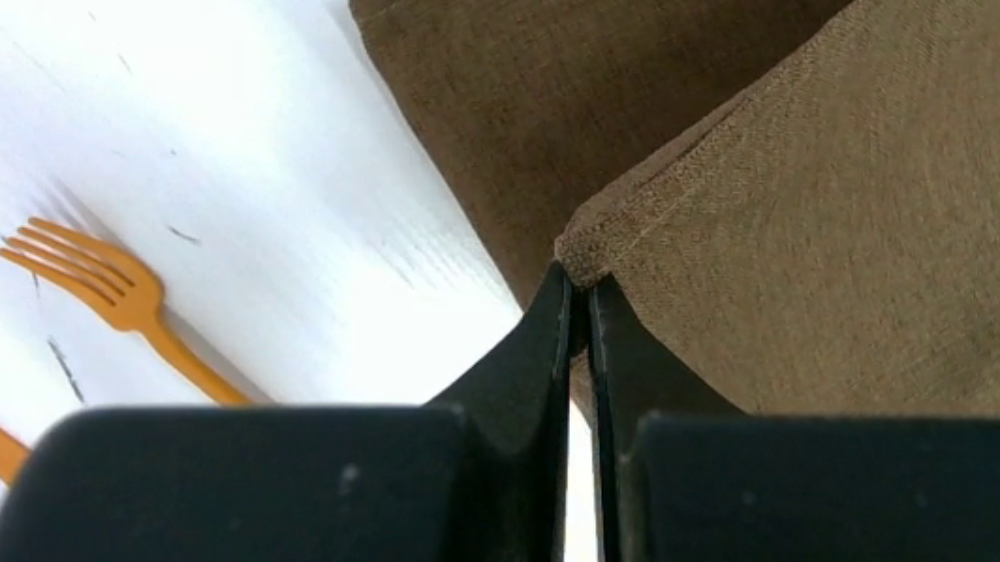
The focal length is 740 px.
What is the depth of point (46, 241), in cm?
24.3
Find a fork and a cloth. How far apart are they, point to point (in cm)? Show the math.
Fork: pixel (100, 275), depth ≈ 24.7 cm
Cloth: pixel (848, 108), depth ≈ 24.2 cm
Offset across the image ≈ 25.7 cm
Depth offset = 24.7 − 24.2 = 0.5 cm
Total distance = √(offset across the image² + depth offset²) = √(25.7² + 0.5²) = 25.7 cm
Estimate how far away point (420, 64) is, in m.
0.241
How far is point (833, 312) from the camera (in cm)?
26.4
